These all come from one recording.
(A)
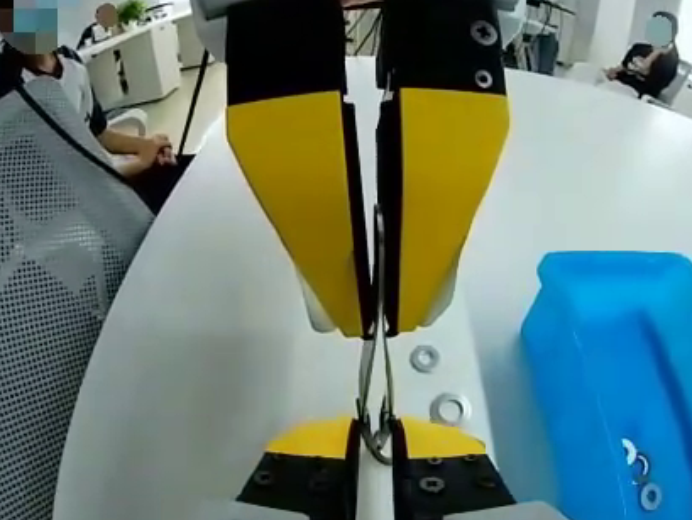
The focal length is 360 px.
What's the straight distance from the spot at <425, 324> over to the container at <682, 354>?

Approximately 7.9 inches

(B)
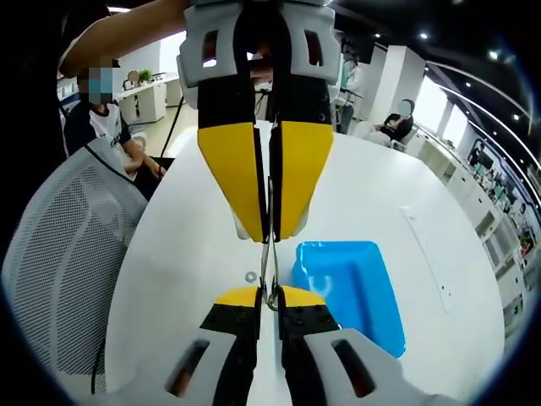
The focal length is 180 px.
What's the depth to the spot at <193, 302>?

Approximately 7.1 inches

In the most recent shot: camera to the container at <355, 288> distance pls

Approximately 8.6 inches

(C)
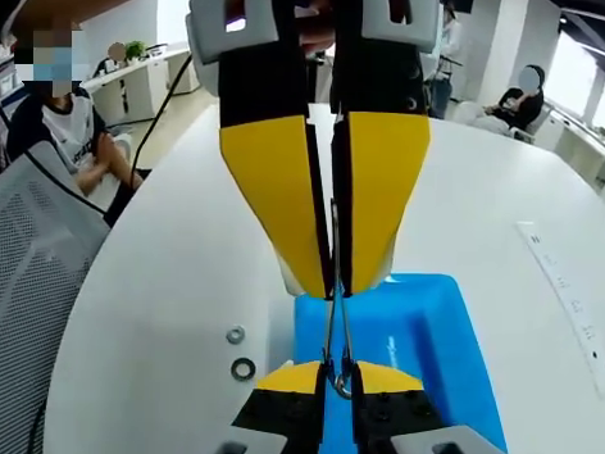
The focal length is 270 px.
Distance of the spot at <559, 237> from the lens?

Approximately 11.7 inches

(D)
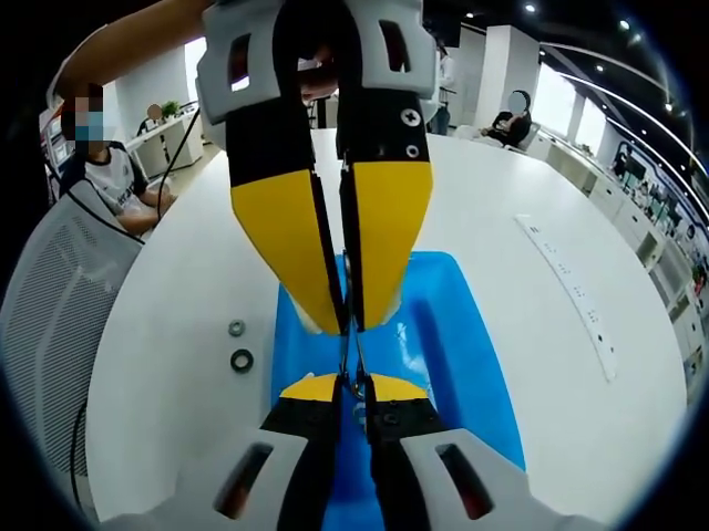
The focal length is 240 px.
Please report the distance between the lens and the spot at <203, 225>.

Approximately 10.4 inches

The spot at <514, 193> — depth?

Approximately 14.8 inches

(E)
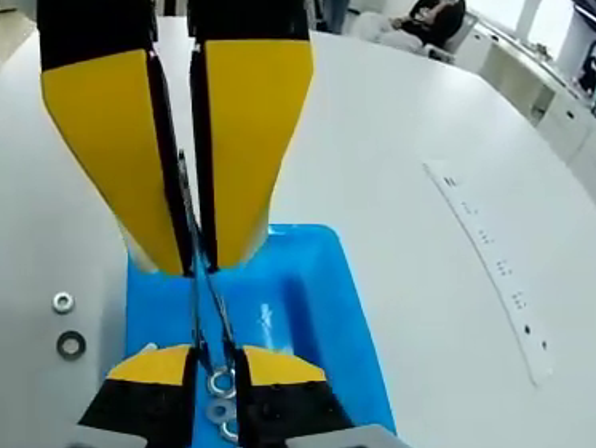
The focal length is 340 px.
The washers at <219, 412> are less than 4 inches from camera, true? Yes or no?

No

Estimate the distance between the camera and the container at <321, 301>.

Approximately 8.2 inches

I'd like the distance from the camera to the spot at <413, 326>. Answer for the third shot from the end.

Approximately 8.0 inches

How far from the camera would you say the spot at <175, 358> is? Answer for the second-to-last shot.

Approximately 5.6 inches

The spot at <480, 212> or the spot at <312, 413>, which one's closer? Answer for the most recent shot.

The spot at <312, 413>

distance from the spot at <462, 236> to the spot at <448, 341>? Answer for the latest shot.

Approximately 5.1 inches

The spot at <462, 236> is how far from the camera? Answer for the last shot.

Approximately 13.1 inches

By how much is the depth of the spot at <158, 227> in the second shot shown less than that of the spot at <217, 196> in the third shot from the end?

3.8 inches

